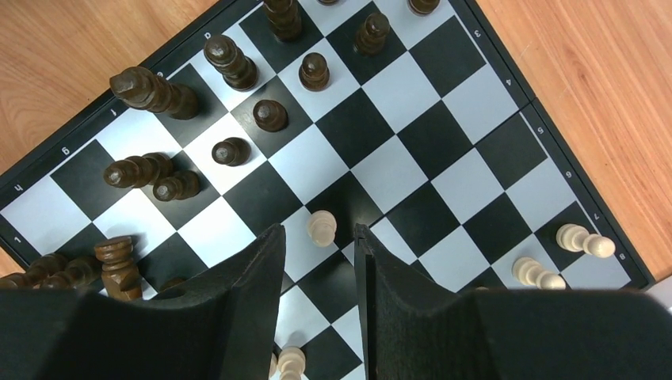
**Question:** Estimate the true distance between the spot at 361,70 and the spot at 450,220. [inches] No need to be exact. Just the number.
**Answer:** 4

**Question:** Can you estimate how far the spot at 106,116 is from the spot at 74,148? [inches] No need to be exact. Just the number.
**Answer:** 1

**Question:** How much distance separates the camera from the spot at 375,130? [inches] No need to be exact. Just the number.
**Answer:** 7

